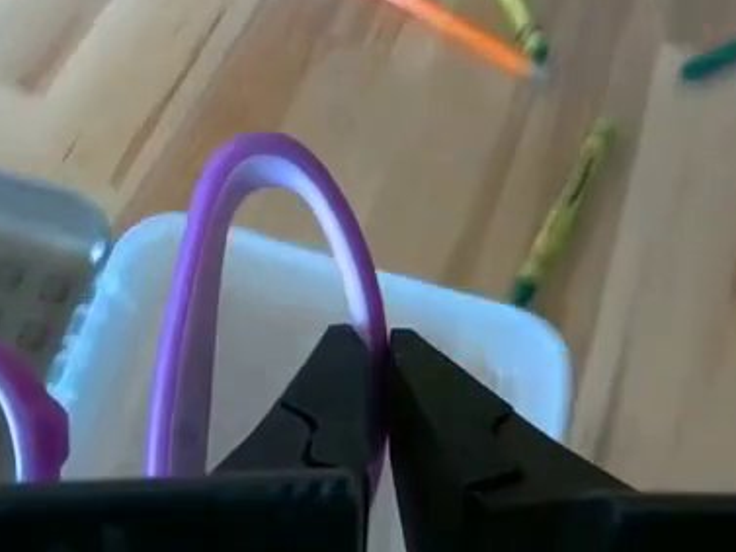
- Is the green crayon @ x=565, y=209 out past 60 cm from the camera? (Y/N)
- N.
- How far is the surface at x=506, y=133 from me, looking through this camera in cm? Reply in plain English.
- Seen from the camera, the surface at x=506, y=133 lies at a depth of 25.4 cm.
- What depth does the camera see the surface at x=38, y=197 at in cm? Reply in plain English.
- The distance from the camera to the surface at x=38, y=197 is 22.0 cm.
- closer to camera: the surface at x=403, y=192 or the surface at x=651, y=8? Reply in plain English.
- Between the surface at x=651, y=8 and the surface at x=403, y=192, the nearer to the camera turns out to be the surface at x=403, y=192.
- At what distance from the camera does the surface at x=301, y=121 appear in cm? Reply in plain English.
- The range from the camera to the surface at x=301, y=121 is 24.6 cm.
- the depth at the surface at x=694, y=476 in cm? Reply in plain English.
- The distance from the camera to the surface at x=694, y=476 is 21.0 cm.
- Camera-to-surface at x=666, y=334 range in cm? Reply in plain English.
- The depth of the surface at x=666, y=334 is 22.8 cm.
